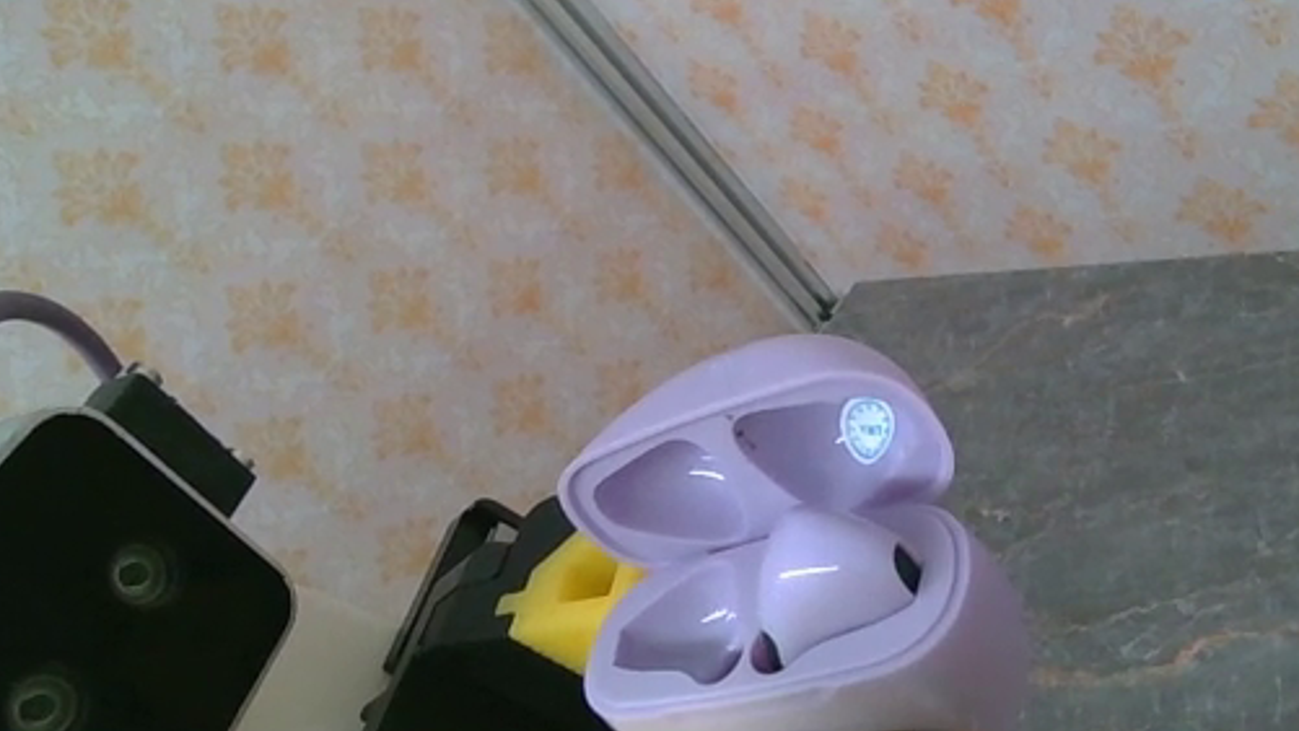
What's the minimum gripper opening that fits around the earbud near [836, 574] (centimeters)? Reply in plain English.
The earbud near [836, 574] has a width of 1.6 cm.

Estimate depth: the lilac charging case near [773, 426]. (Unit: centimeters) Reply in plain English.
From the viewpoint of this photo, the lilac charging case near [773, 426] is 10.7 cm away.

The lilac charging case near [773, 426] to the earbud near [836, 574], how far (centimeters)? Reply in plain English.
The segment joining the lilac charging case near [773, 426] and the earbud near [836, 574] has a length of 1.8 cm.

